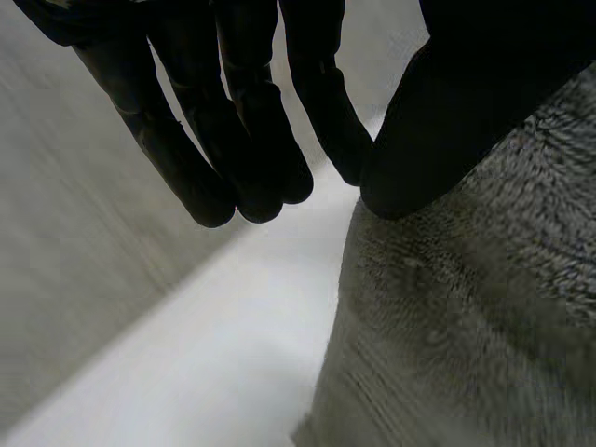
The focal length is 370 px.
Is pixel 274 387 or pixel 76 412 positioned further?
pixel 76 412

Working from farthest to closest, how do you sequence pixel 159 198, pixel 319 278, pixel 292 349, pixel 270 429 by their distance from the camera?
1. pixel 159 198
2. pixel 319 278
3. pixel 292 349
4. pixel 270 429

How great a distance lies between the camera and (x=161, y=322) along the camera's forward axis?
479 mm

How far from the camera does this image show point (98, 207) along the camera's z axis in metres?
0.487

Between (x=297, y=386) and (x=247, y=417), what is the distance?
0.149 feet

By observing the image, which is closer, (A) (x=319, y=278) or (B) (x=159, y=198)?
(A) (x=319, y=278)

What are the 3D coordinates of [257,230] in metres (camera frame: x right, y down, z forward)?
(-0.066, 0.006, 0.582)

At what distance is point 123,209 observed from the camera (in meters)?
0.508

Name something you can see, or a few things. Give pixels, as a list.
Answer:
- towel (466, 326)

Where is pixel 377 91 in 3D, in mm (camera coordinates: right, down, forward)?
(201, -345, 931)

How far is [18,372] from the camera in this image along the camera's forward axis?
43.1cm

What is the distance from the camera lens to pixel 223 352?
14.41 inches

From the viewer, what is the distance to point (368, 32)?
0.901 metres

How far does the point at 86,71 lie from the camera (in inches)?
18.80

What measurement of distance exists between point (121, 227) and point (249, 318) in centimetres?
24.1

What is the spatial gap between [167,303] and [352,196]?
0.323m

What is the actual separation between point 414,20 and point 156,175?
85.8cm

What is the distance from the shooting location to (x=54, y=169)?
454 mm
